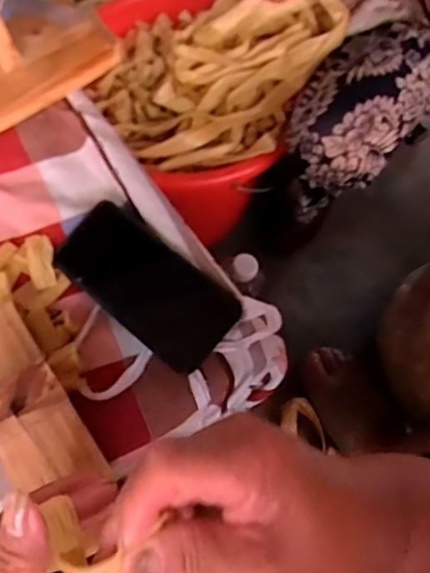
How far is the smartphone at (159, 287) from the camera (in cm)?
48.7
